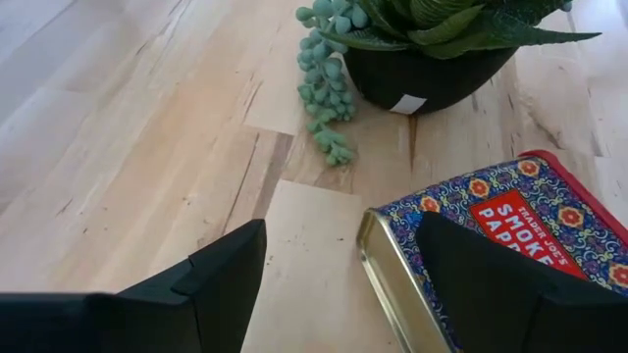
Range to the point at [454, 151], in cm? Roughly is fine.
15
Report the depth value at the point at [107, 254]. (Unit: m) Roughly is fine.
0.12
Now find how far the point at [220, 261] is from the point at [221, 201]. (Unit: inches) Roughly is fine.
3
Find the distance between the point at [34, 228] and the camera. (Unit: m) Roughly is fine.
0.13
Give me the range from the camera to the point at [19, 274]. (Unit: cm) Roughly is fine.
12
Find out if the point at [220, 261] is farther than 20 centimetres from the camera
no
